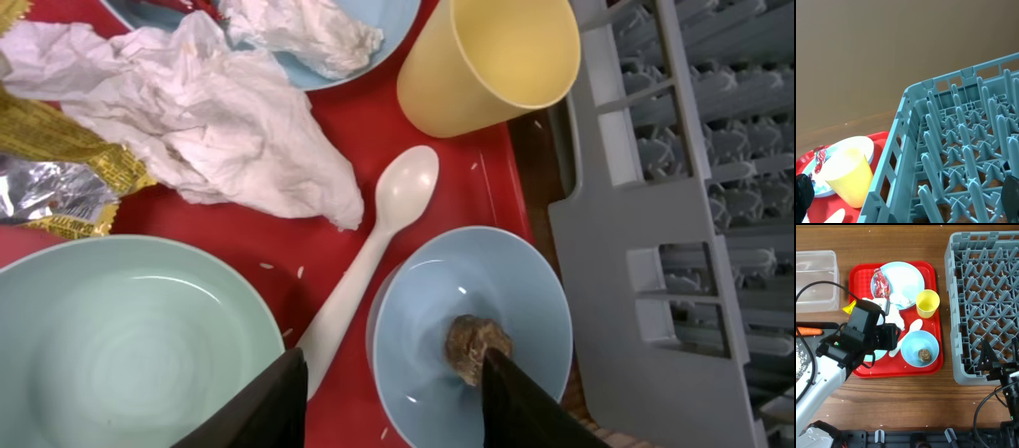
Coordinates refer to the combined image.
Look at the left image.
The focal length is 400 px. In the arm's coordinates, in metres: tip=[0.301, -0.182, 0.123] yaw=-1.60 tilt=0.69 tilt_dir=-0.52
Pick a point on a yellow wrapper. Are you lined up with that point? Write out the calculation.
Yellow wrapper: at (51, 137)
Where the gripper would land if lowered vertically: (304, 319)
Error right in the image ≈ -0.115 m
Error up in the image ≈ 0.080 m
Image right, in the arm's axes = (cos(yaw), sin(yaw)) = (cos(-1.60), sin(-1.60)) = (-0.029, -1.000)
Image up, in the arm's axes = (-sin(yaw), cos(yaw)) = (1.000, -0.029)
Move = error right · image right + error up · image up = -0.115 · (-0.029, -1.000) + 0.080 · (1.000, -0.029) = (0.083, 0.113) m
New position = tip + move = (0.301, -0.182) + (0.083, 0.113) = (0.384, -0.069) m
Distance to move = √(0.083² + 0.113²) = 0.140 m
Lined up (within 0.02 m)? 0.140 ≥ 0.02, so no
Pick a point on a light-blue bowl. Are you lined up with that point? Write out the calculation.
Light-blue bowl: at (521, 299)
Where the gripper would land if lowered vertically: (304, 319)
Error right in the image ≈ 0.125 m
Error up in the image ≈ 0.012 m
Image right, in the arm's axes = (cos(yaw), sin(yaw)) = (cos(-1.60), sin(-1.60)) = (-0.029, -1.000)
Image up, in the arm's axes = (-sin(yaw), cos(yaw)) = (1.000, -0.029)
Move = error right · image right + error up · image up = 0.125 · (-0.029, -1.000) + 0.012 · (1.000, -0.029) = (0.008, -0.125) m
New position = tip + move = (0.301, -0.182) + (0.008, -0.125) = (0.309, -0.307) m
Distance to move = √(0.008² + (-0.125)²) = 0.125 m
Lined up (within 0.02 m)? 0.125 ≥ 0.02, so no
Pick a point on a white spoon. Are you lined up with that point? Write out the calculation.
White spoon: at (371, 249)
Where the gripper would land if lowered vertically: (304, 319)
Error right in the image ≈ 0.033 m
Error up in the image ≈ 0.038 m
Image right, in the arm's axes = (cos(yaw), sin(yaw)) = (cos(-1.60), sin(-1.60)) = (-0.029, -1.000)
Image up, in the arm's axes = (-sin(yaw), cos(yaw)) = (1.000, -0.029)
Move = error right · image right + error up · image up = 0.033 · (-0.029, -1.000) + 0.038 · (1.000, -0.029) = (0.037, -0.034) m
New position = tip + move = (0.301, -0.182) + (0.037, -0.034) = (0.338, -0.216) m
Distance to move = √(0.037² + (-0.034)²) = 0.050 m
Lined up (within 0.02 m)? 0.050 ≥ 0.02, so no
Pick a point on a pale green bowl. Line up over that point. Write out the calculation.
Pale green bowl: at (111, 336)
Where the gripper would land if lowered vertically: (304, 319)
Error right in the image ≈ -0.086 m
Error up in the image ≈ -0.006 m
Image right, in the arm's axes = (cos(yaw), sin(yaw)) = (cos(-1.60), sin(-1.60)) = (-0.029, -1.000)
Image up, in the arm's axes = (-sin(yaw), cos(yaw)) = (1.000, -0.029)
Move = error right · image right + error up · image up = -0.086 · (-0.029, -1.000) + (-0.006) · (1.000, -0.029) = (-0.004, 0.086) m
New position = tip + move = (0.301, -0.182) + (-0.004, 0.086) = (0.297, -0.096) m
Distance to move = √((-0.004)² + 0.086²) = 0.086 m
Lined up before the move (within 0.02 m)? 0.086 ≥ 0.02, so no
